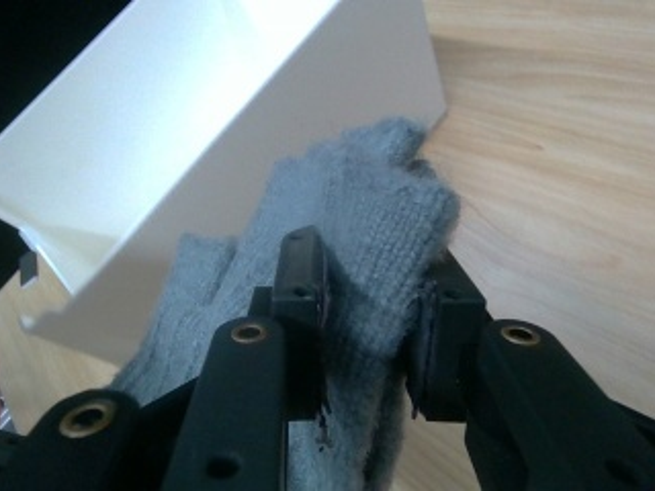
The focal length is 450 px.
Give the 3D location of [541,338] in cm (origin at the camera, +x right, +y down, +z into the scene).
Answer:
(3.3, 1.5, 7.1)

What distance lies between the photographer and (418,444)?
0.243 metres

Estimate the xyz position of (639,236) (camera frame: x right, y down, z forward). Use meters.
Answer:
(0.175, -0.005, 0.253)

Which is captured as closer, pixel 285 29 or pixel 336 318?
pixel 336 318

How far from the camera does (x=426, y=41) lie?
291 millimetres

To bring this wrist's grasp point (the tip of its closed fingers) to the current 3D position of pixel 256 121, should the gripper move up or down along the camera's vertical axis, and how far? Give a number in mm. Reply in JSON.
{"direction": "up", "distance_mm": 68}

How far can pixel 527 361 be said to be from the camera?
0.211 feet

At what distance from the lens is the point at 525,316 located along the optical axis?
0.256 m

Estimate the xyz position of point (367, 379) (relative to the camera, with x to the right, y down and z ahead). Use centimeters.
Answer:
(0.8, 2.7, 8.8)

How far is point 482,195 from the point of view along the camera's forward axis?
1.000 feet

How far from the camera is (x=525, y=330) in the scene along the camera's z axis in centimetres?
7.2

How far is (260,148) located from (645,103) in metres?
0.252

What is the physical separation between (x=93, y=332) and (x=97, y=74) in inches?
9.43

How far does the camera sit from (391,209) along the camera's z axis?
91mm

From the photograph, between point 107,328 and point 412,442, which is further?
point 412,442

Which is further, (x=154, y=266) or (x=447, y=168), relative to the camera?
(x=447, y=168)

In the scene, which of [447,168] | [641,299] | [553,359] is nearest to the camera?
[553,359]

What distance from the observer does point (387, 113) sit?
29.6 centimetres

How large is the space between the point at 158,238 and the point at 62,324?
5.7 cm

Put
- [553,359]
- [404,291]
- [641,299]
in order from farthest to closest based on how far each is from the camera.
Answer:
[641,299] > [404,291] > [553,359]

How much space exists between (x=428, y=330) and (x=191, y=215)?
0.164 metres

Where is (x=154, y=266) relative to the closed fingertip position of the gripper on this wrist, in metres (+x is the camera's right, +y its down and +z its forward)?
(-0.090, 0.004, 0.102)

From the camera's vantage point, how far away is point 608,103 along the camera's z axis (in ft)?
0.994

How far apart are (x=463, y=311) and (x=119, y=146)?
38.5cm

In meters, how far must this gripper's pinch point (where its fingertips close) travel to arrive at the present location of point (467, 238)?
0.200

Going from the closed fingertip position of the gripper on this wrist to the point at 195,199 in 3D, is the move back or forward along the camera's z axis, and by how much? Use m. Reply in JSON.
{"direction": "forward", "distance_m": 0.101}
